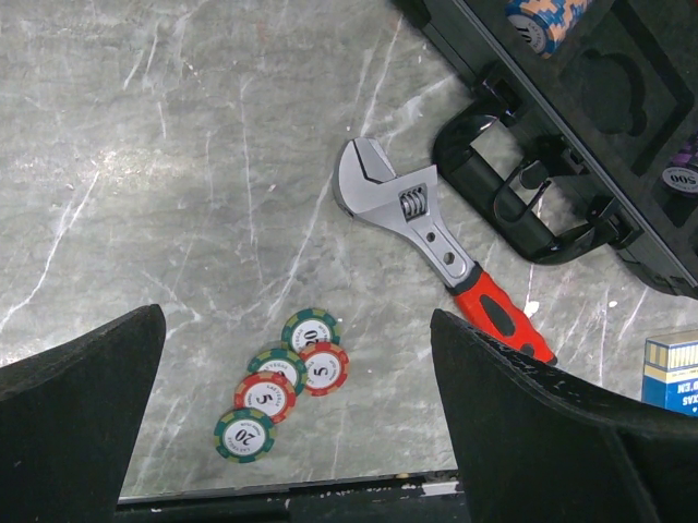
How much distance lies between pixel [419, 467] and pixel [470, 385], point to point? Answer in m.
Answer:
0.275 m
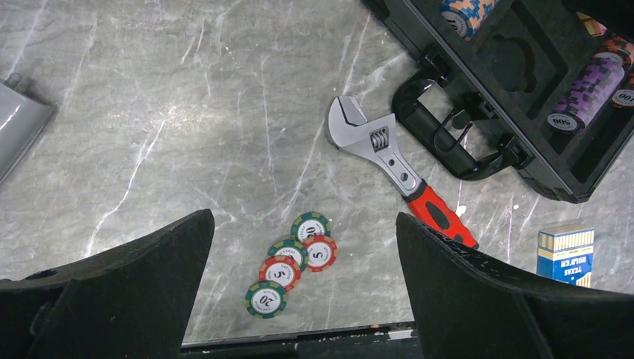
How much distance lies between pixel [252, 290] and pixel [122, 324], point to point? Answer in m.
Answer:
0.234 m
